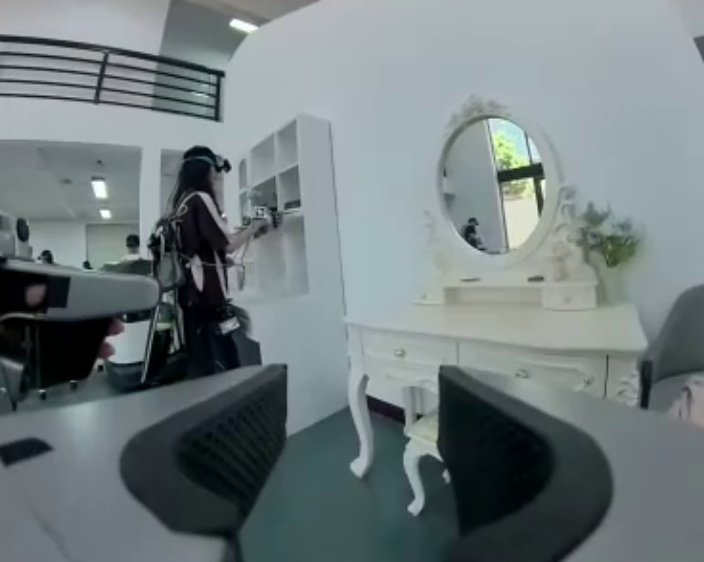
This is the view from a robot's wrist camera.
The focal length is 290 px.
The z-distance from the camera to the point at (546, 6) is 26 in.
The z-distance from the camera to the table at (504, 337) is 29 in.
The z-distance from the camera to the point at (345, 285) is 67 in.
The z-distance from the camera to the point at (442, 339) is 34 in.
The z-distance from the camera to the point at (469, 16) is 34 in.
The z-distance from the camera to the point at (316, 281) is 65 in.
